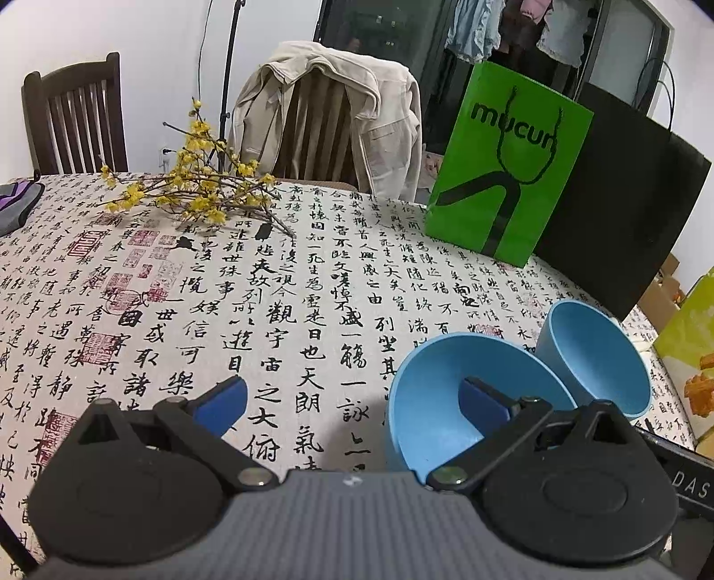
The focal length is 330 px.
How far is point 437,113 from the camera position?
91.89 inches

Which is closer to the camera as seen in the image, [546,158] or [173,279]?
[173,279]

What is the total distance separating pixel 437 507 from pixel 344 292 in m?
0.31

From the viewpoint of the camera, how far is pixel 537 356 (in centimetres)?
27.8

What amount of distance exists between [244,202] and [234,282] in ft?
0.47

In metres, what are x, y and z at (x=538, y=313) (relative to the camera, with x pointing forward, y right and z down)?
(0.407, 0.253, 0.023)

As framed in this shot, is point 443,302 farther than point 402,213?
No

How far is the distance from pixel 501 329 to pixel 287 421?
0.27m

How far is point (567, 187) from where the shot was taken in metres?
0.45

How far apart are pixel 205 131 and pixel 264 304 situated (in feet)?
0.71

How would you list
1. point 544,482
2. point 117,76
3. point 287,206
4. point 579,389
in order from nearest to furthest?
point 544,482 → point 579,389 → point 287,206 → point 117,76

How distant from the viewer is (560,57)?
1842 mm

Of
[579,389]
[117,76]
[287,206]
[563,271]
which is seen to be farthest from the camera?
[117,76]

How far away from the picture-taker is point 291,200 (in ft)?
1.62

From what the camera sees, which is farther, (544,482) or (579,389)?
(579,389)

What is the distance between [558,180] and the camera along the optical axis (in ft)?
1.27

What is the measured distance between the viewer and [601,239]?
0.44 metres

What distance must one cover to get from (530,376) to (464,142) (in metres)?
0.32

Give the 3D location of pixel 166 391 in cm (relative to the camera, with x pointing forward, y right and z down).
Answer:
(22.3, -14.6, 7.4)

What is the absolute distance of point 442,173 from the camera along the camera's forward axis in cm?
43.9

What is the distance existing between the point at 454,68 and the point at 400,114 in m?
1.75

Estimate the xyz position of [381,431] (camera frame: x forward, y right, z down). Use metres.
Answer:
(0.242, 0.021, 0.103)

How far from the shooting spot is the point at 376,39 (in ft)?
4.68
